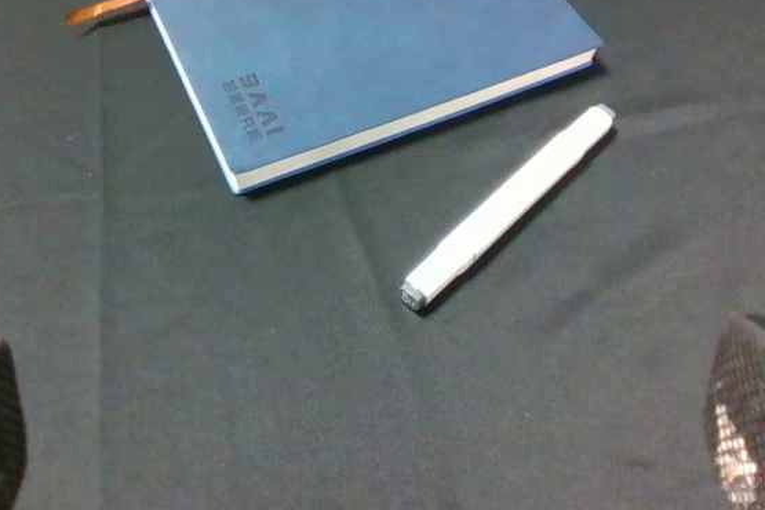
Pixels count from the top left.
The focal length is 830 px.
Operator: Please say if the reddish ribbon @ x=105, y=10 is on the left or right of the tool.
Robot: The answer is left.
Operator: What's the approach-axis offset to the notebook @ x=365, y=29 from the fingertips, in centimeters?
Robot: Approx. 33.2 centimeters.
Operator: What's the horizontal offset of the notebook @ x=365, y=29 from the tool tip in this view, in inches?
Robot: Roughly 0.7 inches to the right.
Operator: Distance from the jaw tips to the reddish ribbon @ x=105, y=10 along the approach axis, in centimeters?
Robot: Approx. 35.1 centimeters.
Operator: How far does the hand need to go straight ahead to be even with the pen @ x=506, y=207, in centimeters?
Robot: Estimated 25.6 centimeters.
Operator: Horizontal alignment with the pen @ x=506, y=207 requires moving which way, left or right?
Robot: Should be right.
